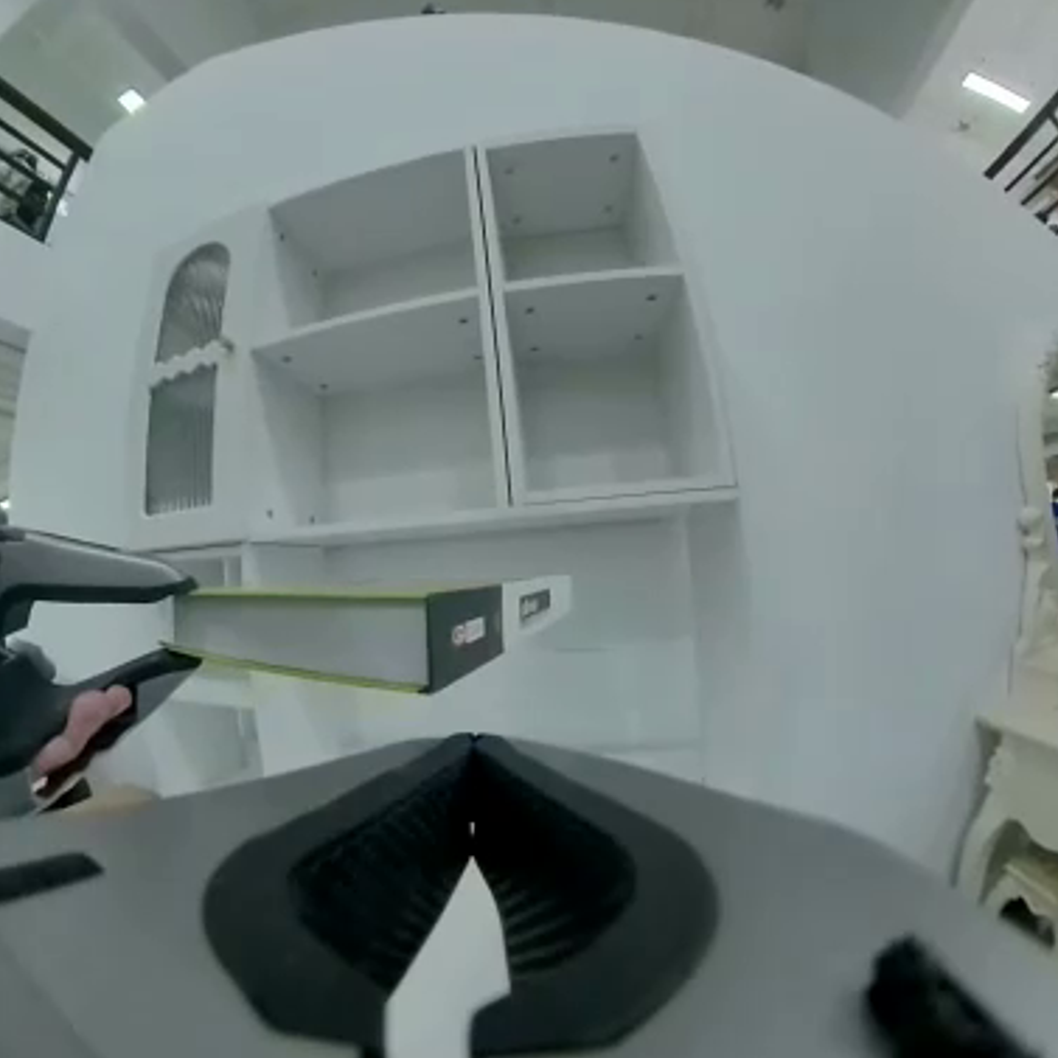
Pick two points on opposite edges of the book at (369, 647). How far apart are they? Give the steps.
Real span ≈ 3.3 cm
Endpoints: (368, 588), (371, 686)
Span in the image = sqrt((371 - 368)^2 + (686 - 588)^2) = 98 px
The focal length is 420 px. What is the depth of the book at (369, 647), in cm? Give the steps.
Distance from the camera = focal length * real span / span in the image = 420 * 3.3 / 98 = 14.1 cm
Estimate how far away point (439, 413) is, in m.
0.820
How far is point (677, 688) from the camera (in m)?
0.699
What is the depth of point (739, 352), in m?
0.705
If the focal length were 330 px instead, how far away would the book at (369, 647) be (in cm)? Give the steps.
Distance from the camera = focal length * real span / span in the image = 330 * 3.3 / 98 = 11.1 cm
